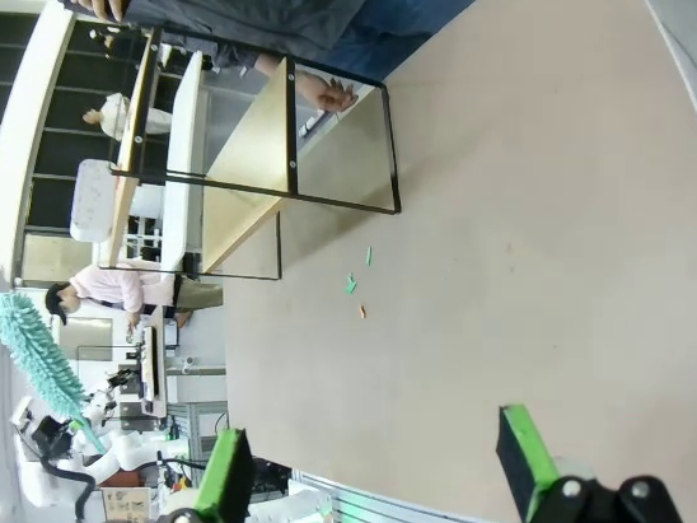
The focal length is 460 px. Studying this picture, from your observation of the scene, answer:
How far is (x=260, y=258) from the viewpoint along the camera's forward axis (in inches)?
40.88

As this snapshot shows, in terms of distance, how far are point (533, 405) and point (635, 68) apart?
1.076ft

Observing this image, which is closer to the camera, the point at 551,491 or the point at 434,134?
the point at 551,491

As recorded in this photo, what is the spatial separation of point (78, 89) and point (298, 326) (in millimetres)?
6446

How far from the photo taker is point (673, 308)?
0.29 m

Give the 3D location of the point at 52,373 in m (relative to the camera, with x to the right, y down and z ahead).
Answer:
(-0.563, 0.204, 0.725)

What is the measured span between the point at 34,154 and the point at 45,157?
0.517ft

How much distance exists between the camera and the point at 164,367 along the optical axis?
226.8 centimetres

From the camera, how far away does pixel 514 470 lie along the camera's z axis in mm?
111

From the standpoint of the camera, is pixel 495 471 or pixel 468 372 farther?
pixel 468 372

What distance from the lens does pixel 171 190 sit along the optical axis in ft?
7.67

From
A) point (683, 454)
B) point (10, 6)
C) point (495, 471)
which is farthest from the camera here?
point (10, 6)

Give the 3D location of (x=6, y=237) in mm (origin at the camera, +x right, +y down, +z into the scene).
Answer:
(-4228, -361, 4562)

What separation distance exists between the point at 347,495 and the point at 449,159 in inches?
29.72

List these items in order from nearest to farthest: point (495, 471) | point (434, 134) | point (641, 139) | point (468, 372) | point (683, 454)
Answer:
point (683, 454) → point (641, 139) → point (495, 471) → point (468, 372) → point (434, 134)

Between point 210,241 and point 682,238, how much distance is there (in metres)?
0.73

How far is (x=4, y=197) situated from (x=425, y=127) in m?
6.01

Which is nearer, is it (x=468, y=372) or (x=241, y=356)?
(x=468, y=372)

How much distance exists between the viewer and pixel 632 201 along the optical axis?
0.33m

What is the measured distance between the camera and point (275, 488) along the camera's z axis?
8.194ft

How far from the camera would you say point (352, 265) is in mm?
698

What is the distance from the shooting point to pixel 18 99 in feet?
15.62

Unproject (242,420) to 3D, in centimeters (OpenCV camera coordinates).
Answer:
(-27.4, 40.4, 110.2)
